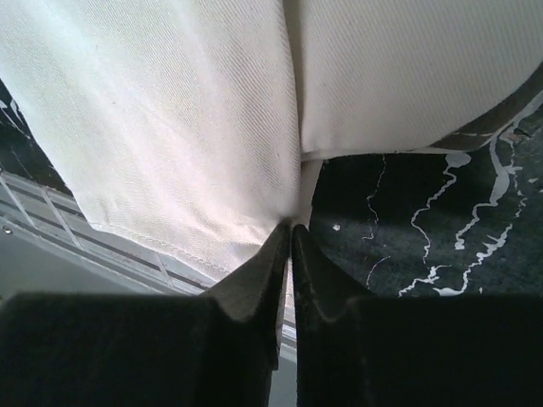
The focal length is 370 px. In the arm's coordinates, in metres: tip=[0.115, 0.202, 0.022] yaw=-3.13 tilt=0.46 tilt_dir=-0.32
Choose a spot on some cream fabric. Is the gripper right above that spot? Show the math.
Cream fabric: pixel (146, 64)
Spot straight below the gripper: (304, 211)
Offset right in the image ≈ -0.044 m
Offset up in the image ≈ 0.066 m
Image right, in the arm's axes = (cos(yaw), sin(yaw)) = (cos(-3.13), sin(-3.13)) = (-1.000, -0.012)
Image up, in the arm's axes = (-sin(yaw), cos(yaw)) = (0.012, -1.000)
Move = offset right * image right + offset up * image up = -0.044 * (-1.000, -0.012) + 0.066 * (0.012, -1.000) = (0.045, -0.065) m
New position = tip + move = (0.115, 0.202) + (0.045, -0.065) = (0.160, 0.137) m
Length of the move = sqrt(0.045^2 + (-0.065)^2) = 0.079 m
Lined up (within 0.02 m)? 0.079 >= 0.02, so no
